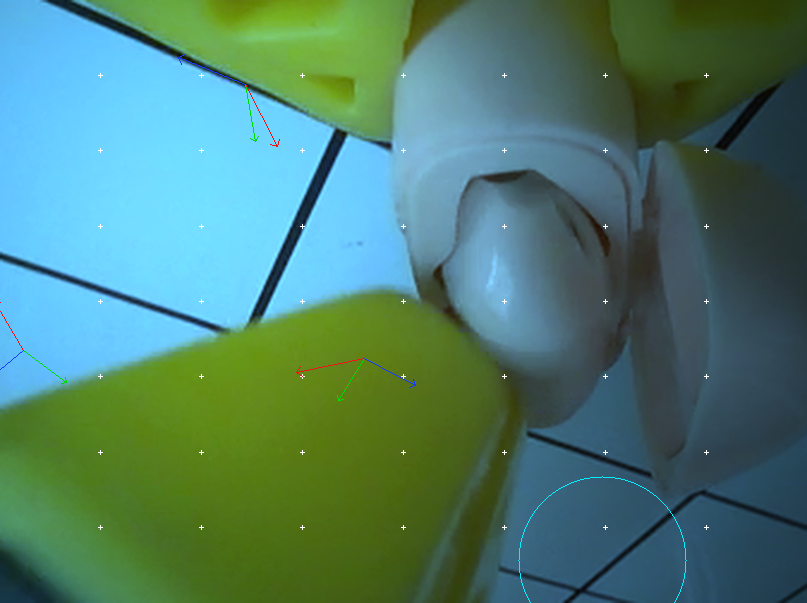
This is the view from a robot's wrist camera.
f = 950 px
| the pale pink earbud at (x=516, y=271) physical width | 1.3 cm |
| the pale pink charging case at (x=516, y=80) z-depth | 7.0 cm |
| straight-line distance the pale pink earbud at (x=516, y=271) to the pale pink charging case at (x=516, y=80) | 1.4 cm |
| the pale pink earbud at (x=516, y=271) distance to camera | 7.3 cm |
